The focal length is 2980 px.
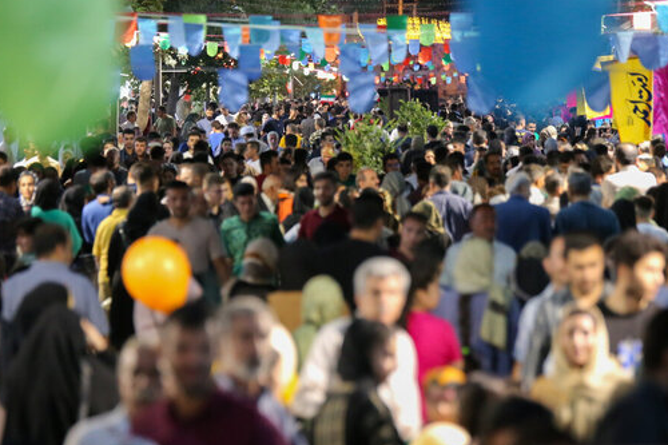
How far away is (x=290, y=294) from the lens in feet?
52.6

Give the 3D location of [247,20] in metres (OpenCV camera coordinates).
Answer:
(-1.38, -3.23, 47.79)

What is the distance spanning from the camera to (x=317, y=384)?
40.3 ft

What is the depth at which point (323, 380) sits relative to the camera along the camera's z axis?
484 inches

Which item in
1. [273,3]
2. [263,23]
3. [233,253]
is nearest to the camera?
[233,253]

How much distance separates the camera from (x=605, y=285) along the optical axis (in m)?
14.6

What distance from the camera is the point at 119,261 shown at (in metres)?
20.6

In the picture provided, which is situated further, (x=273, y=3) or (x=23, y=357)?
(x=273, y=3)

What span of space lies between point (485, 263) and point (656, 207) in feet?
20.6

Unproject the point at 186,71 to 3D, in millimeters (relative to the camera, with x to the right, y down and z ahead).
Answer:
(-3898, -3985, 78678)

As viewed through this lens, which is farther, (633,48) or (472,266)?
(633,48)

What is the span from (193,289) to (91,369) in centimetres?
233

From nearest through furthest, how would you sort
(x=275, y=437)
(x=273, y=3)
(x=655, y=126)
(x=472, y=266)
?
(x=275, y=437)
(x=472, y=266)
(x=655, y=126)
(x=273, y=3)

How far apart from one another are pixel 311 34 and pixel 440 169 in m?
20.3

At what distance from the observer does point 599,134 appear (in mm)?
56993

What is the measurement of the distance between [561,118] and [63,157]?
27825 millimetres

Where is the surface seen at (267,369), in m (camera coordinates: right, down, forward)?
(-0.25, 0.56, 11.41)

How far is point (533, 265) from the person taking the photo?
1770 cm

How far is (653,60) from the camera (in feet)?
111

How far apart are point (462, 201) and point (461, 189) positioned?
6.58 ft

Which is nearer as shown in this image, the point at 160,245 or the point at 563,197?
the point at 160,245

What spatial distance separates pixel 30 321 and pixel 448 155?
48.8 ft

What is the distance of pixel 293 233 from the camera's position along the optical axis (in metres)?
21.9
